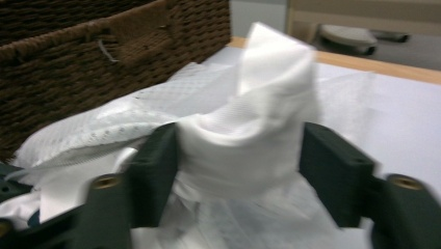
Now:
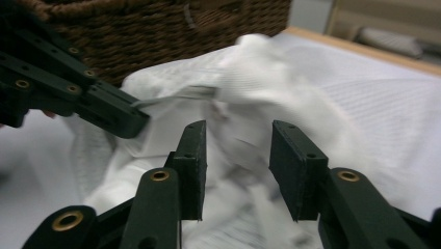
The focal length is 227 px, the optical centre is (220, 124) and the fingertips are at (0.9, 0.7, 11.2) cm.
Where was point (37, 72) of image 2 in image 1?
out of view
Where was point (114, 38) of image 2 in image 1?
[14, 91]
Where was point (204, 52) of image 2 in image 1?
[138, 82]
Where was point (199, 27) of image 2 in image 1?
[123, 60]
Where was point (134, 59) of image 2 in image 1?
[49, 107]
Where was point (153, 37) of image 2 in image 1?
[68, 80]
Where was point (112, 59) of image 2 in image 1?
[18, 113]
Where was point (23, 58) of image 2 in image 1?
out of view
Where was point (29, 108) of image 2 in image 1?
out of view
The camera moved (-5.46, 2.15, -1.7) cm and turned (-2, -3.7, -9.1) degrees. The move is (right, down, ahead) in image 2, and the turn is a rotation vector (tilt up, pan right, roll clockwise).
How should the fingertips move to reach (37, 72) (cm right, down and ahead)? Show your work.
In image 1: out of view, so can't triangulate
Depth by eye ≈ 12.2 cm
Right of the camera = (x − centre x) × depth ÷ focal length = (37 − 220) × 12.2 ÷ 227 = -9.8 cm
Down from the camera = (y − centre y) × depth ÷ focal length = (72 − 124) × 12.2 ÷ 227 = -2.8 cm
From the fingertips = (right, down, depth) − fingertips = (-9.8, -2.8, 12.2) − (0.9, 0.7, 11.2) = (-10.7, -3.5, 1.0) cm
Would the fingertips close on that exact spot? no
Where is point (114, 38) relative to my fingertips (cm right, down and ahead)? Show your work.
In image 1: (14, 91)
Lens distortion: small
Corrected for the turn = (14, 91) rotated by (2, 3.7, 9.1) degrees = (46, 55)
Parallax in x = 46 − 114 = -68 px
Pixels from centre = 46 − 220 = -174 px
Depth = (focal length × move right − pixels from centre × move ahead) ÷ parallax = (227 × (-5.46) − (-174) × (-1.7)) ÷ (-68) = (-1239.42 − 295.8) ÷ (-68) = -1535.22 ÷ (-68) = 22.6 cm
Right of the camera = (x − centre x) × depth ÷ focal length = (114 − 220) × 22.6 ÷ 227 = -10.6 cm
Down from the camera = (y − centre y) × depth ÷ focal length = (38 − 124) × 22.6 ÷ 227 = -8.6 cm
From the fingertips = (right, down, depth) − fingertips = (-10.6, -8.6, 22.6) − (0.9, 0.7, 11.2) = (-11.5, -9.3, 11.4) cm
Would the fingertips close on that exact spot? no
